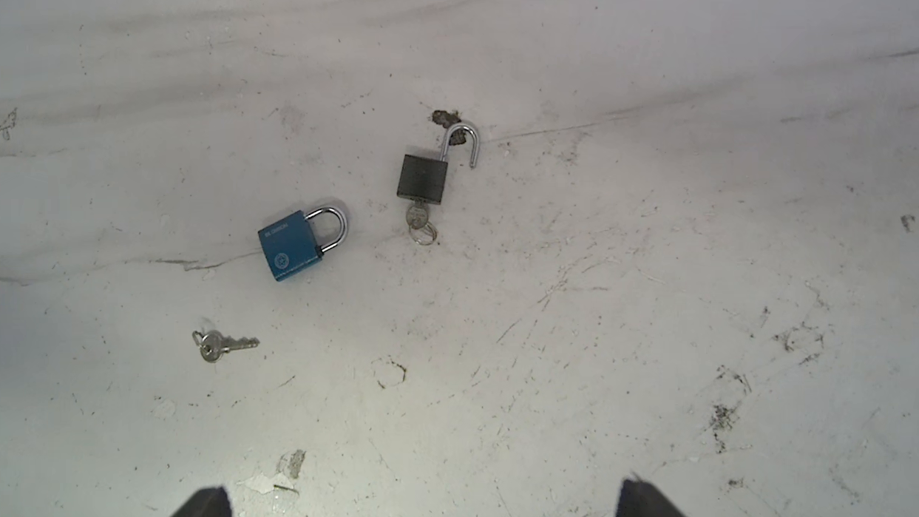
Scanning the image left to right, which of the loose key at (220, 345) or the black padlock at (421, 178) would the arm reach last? the black padlock
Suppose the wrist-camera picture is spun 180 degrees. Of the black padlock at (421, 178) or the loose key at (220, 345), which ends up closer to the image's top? the loose key
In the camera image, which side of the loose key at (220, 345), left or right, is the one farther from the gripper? left
